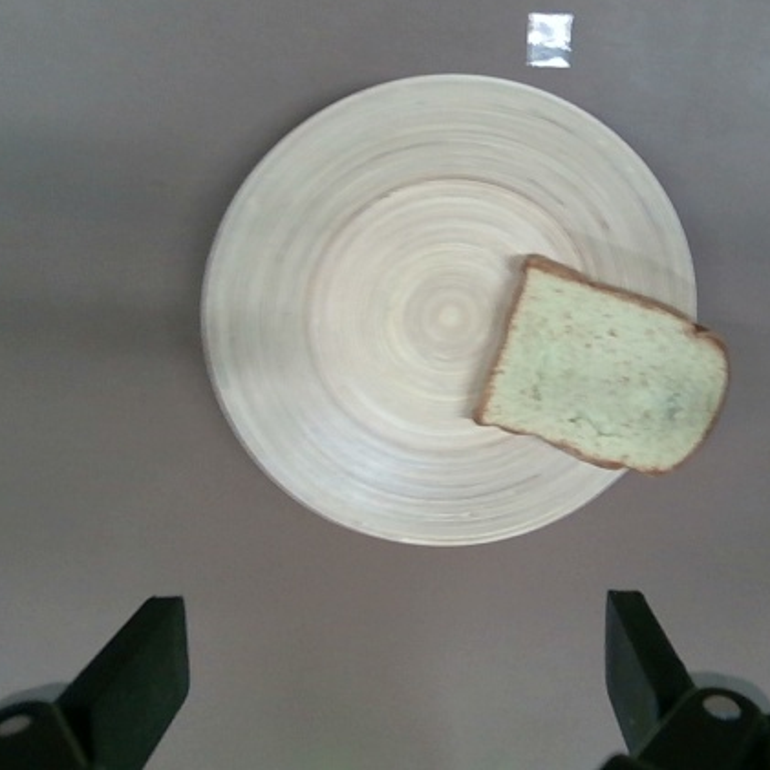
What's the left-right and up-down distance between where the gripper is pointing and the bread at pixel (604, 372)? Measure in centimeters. 11.0 cm to the right, then 1.7 cm up
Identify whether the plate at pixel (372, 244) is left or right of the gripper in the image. left
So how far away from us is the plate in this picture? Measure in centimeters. roughly 44.2 cm
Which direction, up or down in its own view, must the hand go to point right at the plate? up
